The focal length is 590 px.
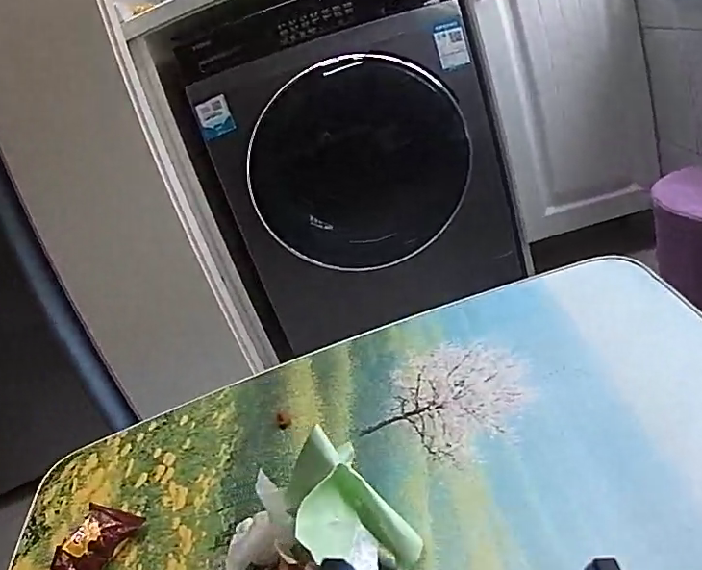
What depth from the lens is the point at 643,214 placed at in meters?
1.478

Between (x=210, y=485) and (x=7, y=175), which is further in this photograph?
(x=7, y=175)

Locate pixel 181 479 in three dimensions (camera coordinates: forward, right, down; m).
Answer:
(0.414, -0.131, 0.137)

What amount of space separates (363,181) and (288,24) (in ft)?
1.253

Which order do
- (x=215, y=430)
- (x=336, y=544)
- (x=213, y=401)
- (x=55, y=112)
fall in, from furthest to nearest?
(x=55, y=112), (x=213, y=401), (x=215, y=430), (x=336, y=544)

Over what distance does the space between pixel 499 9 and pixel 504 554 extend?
121.9 cm

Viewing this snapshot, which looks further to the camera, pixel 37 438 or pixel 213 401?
pixel 37 438

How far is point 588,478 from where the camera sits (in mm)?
278

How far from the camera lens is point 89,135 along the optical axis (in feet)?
3.611

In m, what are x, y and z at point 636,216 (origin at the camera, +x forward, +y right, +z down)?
(1.480, 0.760, -0.214)

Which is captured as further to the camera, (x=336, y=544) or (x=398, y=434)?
(x=398, y=434)

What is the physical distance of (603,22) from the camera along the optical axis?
1.209 m

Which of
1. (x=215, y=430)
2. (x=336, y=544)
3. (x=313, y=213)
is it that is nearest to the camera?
(x=336, y=544)

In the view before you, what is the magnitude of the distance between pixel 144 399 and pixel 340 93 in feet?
2.645

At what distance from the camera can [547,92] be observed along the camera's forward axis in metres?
1.273

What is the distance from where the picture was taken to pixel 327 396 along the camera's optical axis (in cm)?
43.7

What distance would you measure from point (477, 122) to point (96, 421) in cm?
111.8

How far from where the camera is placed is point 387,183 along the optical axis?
127.0cm

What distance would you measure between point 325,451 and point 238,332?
1060 millimetres

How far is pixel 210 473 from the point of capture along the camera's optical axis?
0.407m

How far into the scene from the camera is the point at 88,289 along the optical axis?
121.7 cm

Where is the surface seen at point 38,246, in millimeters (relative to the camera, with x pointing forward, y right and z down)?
(1187, -695, -119)

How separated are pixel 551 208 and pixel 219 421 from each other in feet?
3.757
